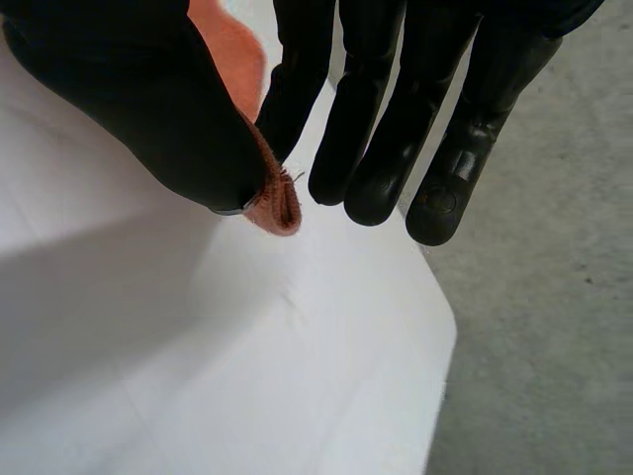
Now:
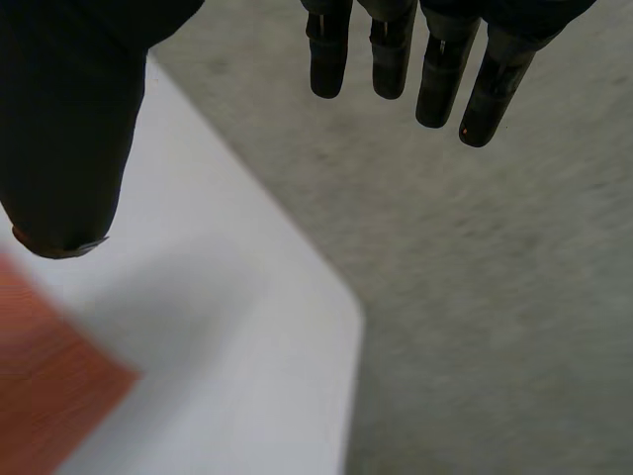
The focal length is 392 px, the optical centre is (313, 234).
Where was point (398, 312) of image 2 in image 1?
[496, 336]
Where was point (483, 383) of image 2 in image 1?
[569, 429]
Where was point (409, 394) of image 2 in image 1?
[488, 416]
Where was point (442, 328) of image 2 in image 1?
[538, 363]
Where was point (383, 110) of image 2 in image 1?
[530, 144]
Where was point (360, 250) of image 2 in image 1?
[473, 270]
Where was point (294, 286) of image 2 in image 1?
[409, 290]
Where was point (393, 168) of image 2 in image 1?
[526, 201]
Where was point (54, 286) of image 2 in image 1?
[259, 255]
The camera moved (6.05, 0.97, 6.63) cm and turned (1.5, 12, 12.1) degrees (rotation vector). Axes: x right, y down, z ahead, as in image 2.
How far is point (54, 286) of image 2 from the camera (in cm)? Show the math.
Same point in image 1: (259, 255)
Lens distortion: small
Corrected for the turn = (259, 255) rotated by (-1.5, -12, -12.1) degrees = (179, 287)
Shift in x = 179 - 54 = 125 px
Pixels from centre = 179 - 313 = -134 px
Depth = (focal length × move right - pixels from centre × move ahead) / shift = (392 × 6.05 - (-134) × 6.63) / 125 = (2371.6 - (-888.42)) / 125 = 3260.02 / 125 = 26.1 cm
